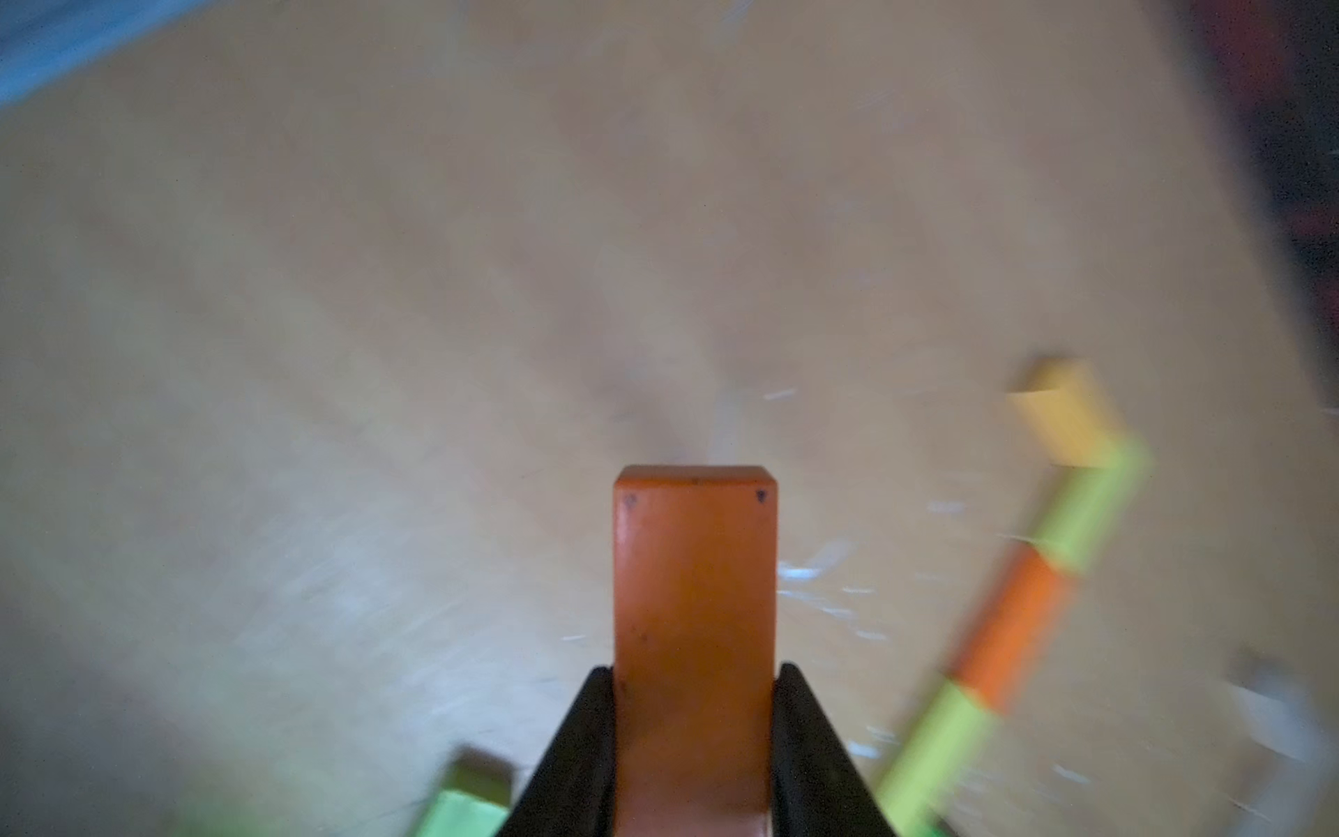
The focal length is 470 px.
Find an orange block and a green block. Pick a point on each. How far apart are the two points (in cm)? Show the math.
Orange block: at (694, 518), depth: about 8.0 cm
Green block: at (955, 725), depth: about 26.6 cm
Gap in the image plane: about 20.9 cm
Depth gap = 26.6 - 8.0 = 18.6 cm
Straight-line distance = sqrt(gap in the image plane^2 + depth gap^2) = sqrt(20.9^2 + 18.6^2) = 28.0 cm
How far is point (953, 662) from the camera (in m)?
0.275
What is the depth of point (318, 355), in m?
0.180
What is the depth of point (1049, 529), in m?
0.299
